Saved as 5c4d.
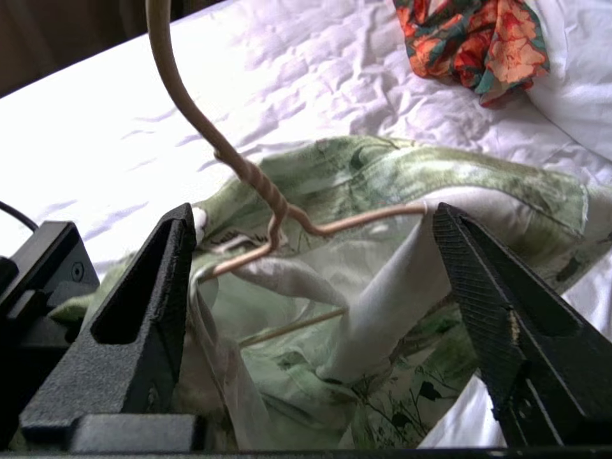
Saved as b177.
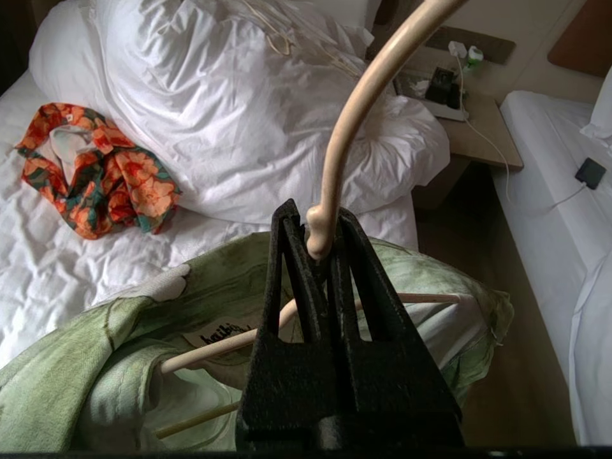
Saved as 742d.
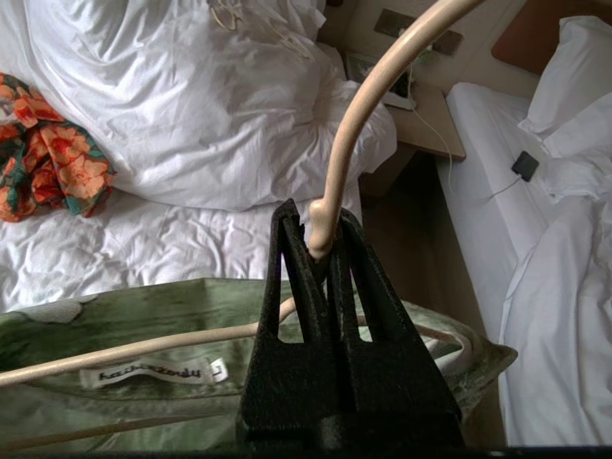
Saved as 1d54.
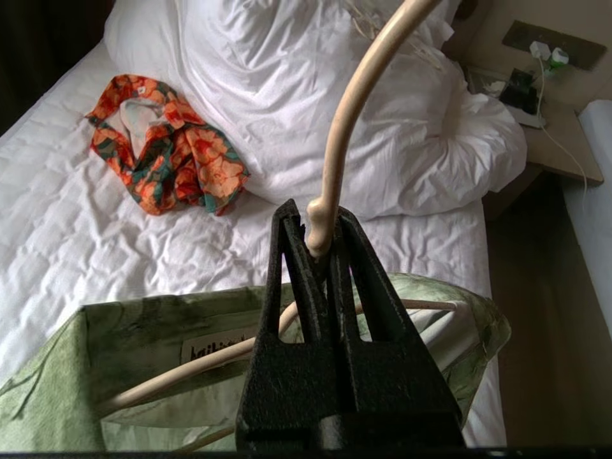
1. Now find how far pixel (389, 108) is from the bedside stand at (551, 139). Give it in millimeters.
937
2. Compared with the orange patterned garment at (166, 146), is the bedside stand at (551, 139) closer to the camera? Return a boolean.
false
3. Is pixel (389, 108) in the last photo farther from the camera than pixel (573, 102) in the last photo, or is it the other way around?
pixel (573, 102) in the last photo
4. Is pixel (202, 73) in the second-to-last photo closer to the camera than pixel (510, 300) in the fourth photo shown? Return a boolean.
true
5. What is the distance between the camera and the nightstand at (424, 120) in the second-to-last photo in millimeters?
1633
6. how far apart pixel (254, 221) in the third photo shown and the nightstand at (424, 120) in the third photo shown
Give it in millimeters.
971
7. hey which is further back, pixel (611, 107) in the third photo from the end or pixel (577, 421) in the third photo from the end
pixel (611, 107) in the third photo from the end
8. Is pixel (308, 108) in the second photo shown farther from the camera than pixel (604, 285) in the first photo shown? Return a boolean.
true
